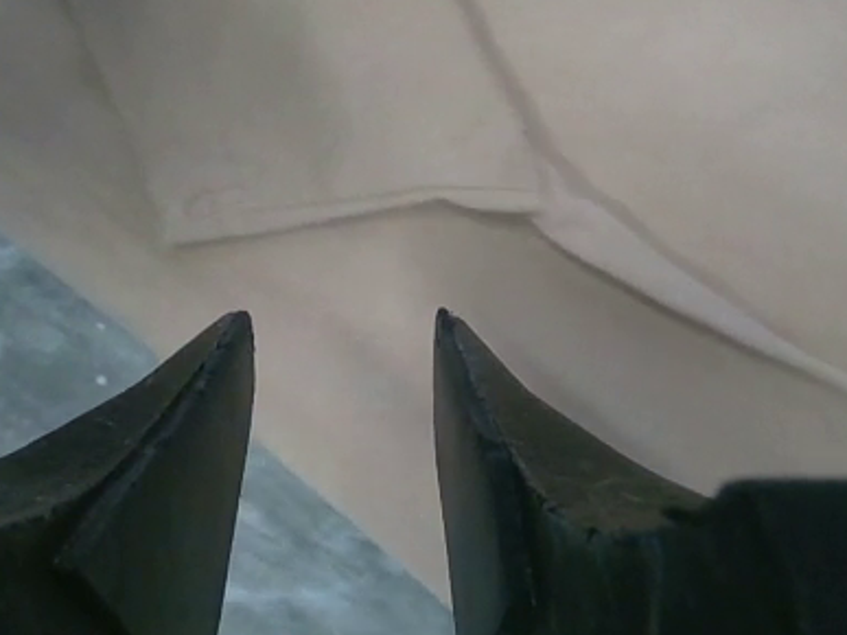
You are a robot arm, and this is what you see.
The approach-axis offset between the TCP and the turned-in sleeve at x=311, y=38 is 10.1 cm.
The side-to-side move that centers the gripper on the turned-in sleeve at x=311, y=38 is 1.1 cm to the left.
